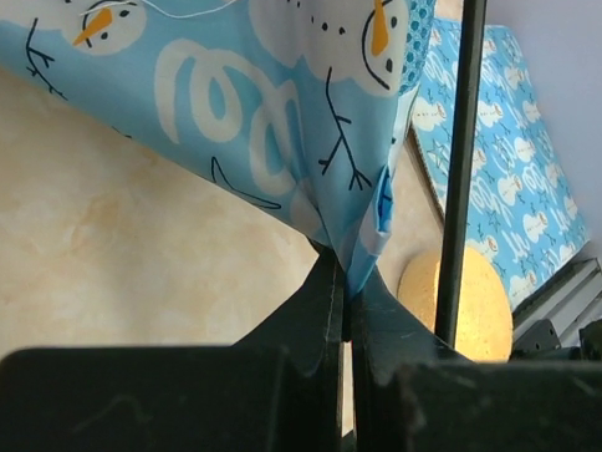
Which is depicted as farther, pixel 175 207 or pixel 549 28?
pixel 549 28

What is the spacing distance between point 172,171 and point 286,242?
0.090m

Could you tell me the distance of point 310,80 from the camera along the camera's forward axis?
0.112 m

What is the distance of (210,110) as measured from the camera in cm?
13.0

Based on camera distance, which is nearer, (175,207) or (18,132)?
(18,132)

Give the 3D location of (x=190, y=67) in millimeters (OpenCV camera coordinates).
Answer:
(-30, -43, 132)

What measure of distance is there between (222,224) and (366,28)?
0.225m

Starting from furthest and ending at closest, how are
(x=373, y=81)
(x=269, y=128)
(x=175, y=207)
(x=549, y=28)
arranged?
(x=549, y=28), (x=175, y=207), (x=269, y=128), (x=373, y=81)

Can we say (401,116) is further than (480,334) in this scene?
No

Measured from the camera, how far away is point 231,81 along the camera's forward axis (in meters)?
0.127

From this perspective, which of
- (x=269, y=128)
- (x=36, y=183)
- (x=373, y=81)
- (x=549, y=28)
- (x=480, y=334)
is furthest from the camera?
(x=549, y=28)

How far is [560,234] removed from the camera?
582mm

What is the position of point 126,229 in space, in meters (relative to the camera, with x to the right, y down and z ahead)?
(-0.095, 0.002, 0.275)

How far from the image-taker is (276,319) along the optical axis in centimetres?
9.4

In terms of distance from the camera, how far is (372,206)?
108mm

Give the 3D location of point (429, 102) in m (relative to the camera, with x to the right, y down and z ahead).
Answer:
(0.128, -0.122, 0.468)

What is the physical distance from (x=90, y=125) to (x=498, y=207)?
15.73 inches

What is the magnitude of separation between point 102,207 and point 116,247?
0.075ft

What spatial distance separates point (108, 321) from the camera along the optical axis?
0.257 meters

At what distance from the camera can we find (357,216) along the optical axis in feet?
0.369

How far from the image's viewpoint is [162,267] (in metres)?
0.281

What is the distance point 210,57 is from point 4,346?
175 mm

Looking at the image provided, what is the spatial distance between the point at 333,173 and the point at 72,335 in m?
0.188
